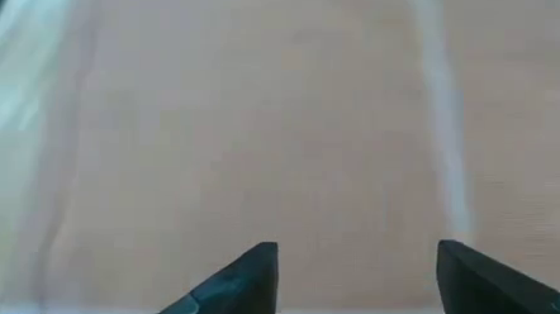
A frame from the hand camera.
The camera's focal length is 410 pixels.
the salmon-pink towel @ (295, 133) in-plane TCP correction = Left by 0.022 m, up by 0.022 m.
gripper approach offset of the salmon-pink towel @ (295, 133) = 0.067 m.
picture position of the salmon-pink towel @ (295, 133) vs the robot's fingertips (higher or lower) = Higher.
